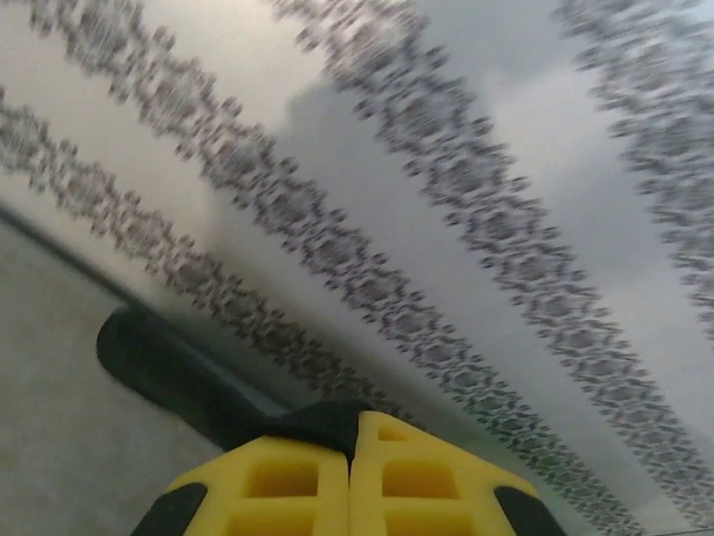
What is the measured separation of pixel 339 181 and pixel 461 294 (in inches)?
6.60

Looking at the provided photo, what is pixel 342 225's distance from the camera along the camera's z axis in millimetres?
398

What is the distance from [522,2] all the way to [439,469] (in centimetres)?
29.1

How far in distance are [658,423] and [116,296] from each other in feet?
2.124

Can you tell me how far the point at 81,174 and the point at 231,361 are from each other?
0.265 meters

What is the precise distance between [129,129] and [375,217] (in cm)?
20.5

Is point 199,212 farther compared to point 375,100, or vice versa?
point 199,212

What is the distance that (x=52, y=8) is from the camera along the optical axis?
11.51 inches

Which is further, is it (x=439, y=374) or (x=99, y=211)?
(x=439, y=374)

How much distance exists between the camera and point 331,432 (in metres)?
0.079

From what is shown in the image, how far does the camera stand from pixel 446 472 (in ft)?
0.232

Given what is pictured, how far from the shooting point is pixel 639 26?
27.9cm

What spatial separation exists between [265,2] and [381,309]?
0.944 ft

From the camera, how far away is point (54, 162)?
371 millimetres

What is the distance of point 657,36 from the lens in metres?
0.282

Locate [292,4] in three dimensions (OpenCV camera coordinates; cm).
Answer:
(-4.0, -16.3, 28.3)

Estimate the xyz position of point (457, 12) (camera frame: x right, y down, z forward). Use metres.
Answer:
(0.061, -0.156, 0.280)

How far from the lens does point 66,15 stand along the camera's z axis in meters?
0.295

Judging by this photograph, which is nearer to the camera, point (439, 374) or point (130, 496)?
point (130, 496)

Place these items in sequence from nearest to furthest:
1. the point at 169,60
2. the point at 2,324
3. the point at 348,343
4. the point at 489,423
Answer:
the point at 169,60
the point at 2,324
the point at 348,343
the point at 489,423

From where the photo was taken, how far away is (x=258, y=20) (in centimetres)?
29.0

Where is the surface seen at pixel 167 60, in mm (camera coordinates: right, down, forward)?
(-130, -142, 310)

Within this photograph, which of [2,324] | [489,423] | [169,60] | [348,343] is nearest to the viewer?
[169,60]
